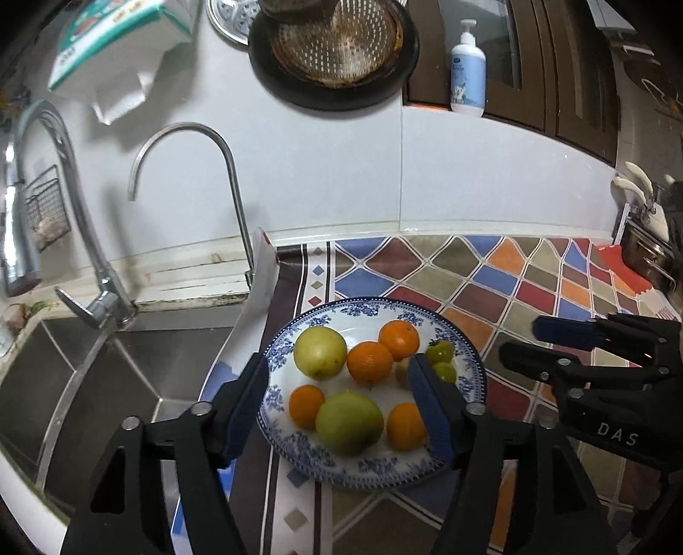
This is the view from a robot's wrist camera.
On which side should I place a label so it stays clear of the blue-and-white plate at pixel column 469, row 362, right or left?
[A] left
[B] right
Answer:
[A]
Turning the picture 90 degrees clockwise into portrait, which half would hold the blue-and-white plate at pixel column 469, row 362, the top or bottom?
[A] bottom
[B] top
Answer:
[A]
